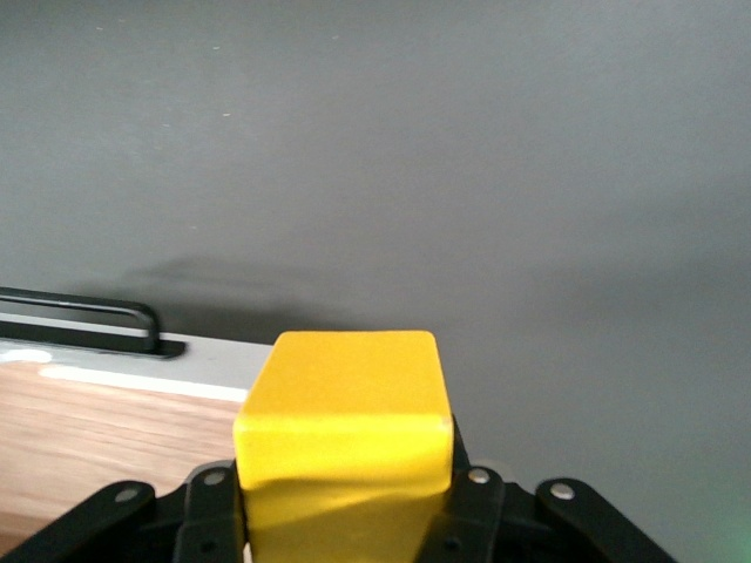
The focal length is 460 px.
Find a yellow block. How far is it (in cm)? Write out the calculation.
Location: (345, 428)
Opposite edges: (236, 446), (452, 446)
Span in the image = 452 − 236 = 216 px
Physical span ≈ 4.8 cm
Depth = focal length × physical span / span in the image = 460 × 4.8 / 216 = 10.2 cm
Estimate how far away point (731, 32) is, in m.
0.37
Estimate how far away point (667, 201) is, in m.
0.41
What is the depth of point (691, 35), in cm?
37.1
